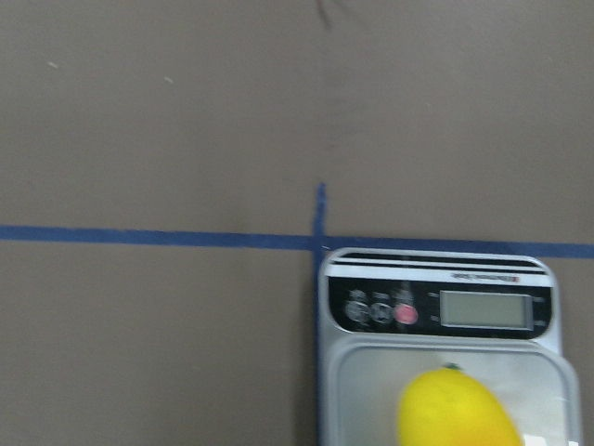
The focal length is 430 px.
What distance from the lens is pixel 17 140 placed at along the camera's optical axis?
345 mm

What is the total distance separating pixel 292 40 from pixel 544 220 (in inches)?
9.20

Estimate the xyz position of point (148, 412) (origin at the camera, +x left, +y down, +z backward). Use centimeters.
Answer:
(11.0, 13.7, -31.7)

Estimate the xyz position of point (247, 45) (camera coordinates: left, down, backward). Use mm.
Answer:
(39, -141, -339)

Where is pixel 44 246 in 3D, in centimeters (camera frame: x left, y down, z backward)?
(19.6, 1.6, -33.4)

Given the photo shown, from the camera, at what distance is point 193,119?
339 millimetres

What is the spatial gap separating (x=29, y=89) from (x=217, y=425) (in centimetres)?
30.3

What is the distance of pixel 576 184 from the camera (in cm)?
31.8

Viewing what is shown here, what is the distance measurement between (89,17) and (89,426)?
31.9 cm

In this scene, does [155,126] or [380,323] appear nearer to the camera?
[380,323]

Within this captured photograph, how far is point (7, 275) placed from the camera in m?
0.33

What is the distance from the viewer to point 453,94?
1.079ft

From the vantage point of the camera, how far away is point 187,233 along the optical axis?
12.87 inches

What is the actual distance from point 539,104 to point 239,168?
23.2 centimetres

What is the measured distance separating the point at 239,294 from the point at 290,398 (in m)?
0.08

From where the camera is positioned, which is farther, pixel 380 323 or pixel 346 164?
pixel 346 164

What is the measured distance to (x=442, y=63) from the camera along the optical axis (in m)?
0.33

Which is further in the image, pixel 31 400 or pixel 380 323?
pixel 31 400

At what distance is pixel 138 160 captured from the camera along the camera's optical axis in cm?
33.8

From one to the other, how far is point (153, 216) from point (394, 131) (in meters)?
0.20

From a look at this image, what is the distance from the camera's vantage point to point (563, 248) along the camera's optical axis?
313 millimetres
